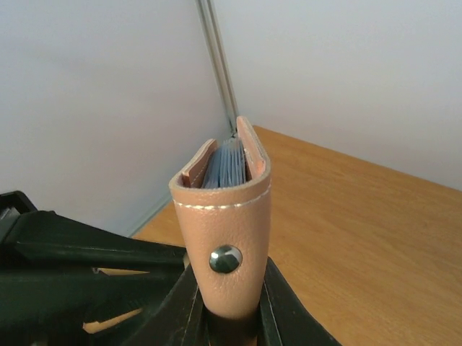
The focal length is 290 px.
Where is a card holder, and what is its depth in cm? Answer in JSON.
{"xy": [224, 220], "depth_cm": 5.7}
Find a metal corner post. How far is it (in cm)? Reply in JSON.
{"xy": [220, 59], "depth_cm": 73.5}
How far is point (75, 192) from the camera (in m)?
0.58
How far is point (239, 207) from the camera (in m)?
0.06
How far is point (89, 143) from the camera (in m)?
0.57
